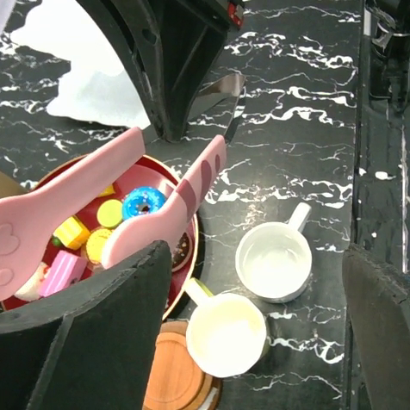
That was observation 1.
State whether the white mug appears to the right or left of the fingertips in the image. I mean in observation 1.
right

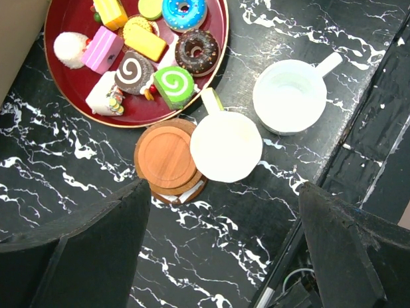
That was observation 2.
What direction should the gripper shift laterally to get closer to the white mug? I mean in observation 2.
right

